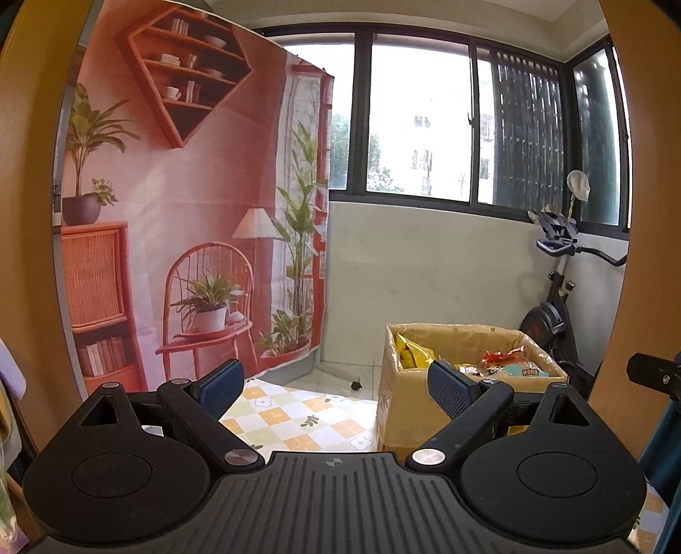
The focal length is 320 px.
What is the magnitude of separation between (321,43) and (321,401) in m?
2.164

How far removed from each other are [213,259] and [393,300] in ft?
3.667

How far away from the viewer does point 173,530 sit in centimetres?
3.6

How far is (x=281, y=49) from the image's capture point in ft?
3.548

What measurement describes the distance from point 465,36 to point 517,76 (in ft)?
1.495

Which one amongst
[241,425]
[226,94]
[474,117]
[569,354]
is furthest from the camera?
[474,117]

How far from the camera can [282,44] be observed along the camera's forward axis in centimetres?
171.1

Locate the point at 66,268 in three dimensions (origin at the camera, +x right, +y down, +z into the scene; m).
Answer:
(-0.730, -0.056, 0.627)

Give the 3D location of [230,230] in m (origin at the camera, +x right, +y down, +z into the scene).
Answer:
(-0.391, -0.218, 1.123)

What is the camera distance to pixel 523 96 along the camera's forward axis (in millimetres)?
1604

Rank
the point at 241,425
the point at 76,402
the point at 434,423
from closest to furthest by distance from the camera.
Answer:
the point at 434,423 < the point at 241,425 < the point at 76,402

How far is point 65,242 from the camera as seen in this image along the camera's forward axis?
61.3cm

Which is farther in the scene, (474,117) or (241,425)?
(474,117)

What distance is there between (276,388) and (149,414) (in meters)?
0.718

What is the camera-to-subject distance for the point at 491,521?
0.039m

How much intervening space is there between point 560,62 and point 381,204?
1855 mm

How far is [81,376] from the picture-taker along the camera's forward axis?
2.284 feet

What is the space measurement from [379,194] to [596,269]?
1.362 metres

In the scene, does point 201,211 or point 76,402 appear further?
point 201,211

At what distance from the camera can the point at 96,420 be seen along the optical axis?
2.81 inches

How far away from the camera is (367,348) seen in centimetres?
193.5

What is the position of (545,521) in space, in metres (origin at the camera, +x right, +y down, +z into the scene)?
(0.037, 0.041, 0.035)

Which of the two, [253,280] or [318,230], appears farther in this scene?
[318,230]
